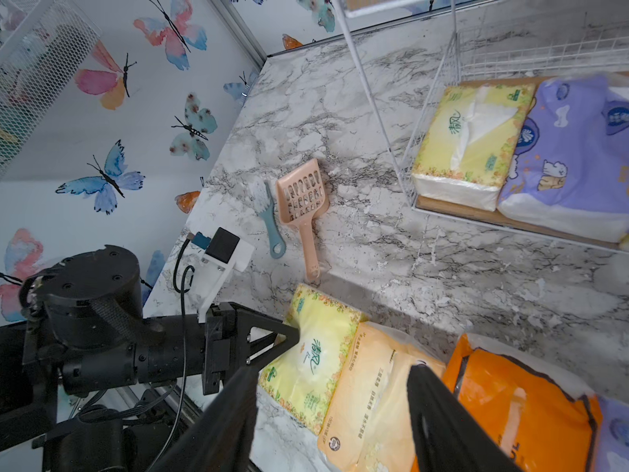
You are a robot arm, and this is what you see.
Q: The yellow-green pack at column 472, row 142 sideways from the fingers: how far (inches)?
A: For the yellow-green pack at column 472, row 142: 6.0 inches to the right.
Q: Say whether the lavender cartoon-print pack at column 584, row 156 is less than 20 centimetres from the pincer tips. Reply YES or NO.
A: NO
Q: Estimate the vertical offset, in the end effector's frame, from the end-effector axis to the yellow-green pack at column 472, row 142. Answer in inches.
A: In the gripper's frame, the vertical correction needed to align with the yellow-green pack at column 472, row 142 is 1.8 inches up.
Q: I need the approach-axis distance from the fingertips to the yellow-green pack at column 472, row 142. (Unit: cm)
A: About 23.0 centimetres along the axis.
